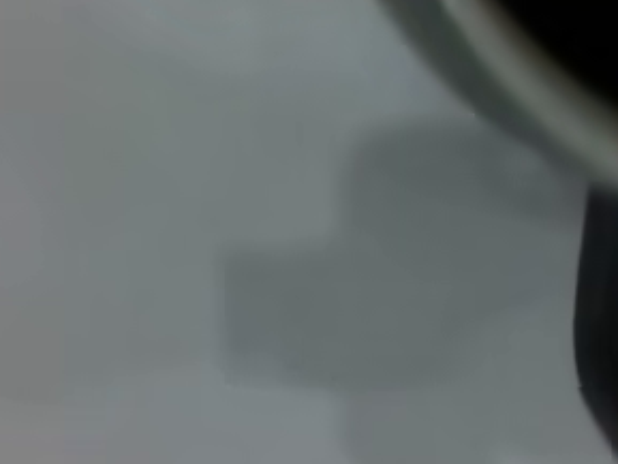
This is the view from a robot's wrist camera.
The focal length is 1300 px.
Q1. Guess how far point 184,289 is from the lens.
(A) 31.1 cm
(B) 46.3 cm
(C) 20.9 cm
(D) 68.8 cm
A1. (C) 20.9 cm

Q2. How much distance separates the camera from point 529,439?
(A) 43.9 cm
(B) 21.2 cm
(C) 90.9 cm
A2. (B) 21.2 cm

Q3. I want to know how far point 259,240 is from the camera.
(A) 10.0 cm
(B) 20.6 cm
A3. (B) 20.6 cm

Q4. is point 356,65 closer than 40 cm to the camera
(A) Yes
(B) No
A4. (A) Yes

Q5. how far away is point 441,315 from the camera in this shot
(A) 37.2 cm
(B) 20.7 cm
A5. (B) 20.7 cm

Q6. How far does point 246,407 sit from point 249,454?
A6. 0.8 cm.

